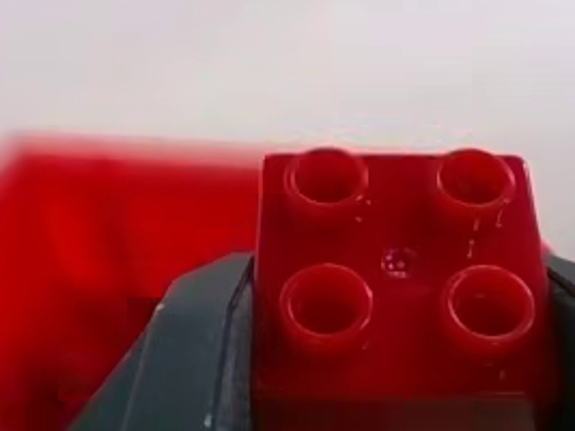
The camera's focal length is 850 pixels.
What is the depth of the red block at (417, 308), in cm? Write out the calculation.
True size: about 3.1 cm
Edges: (258, 306), (548, 310)
Size in pixels = sqrt((548 - 258)^2 + (310 - 306)^2) = 290 px
Depth = focal length * true size / size in pixels = 850 * 3.1 / 290 = 9.1 cm
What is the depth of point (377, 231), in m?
0.097
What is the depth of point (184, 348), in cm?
7.5
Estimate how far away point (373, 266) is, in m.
0.094
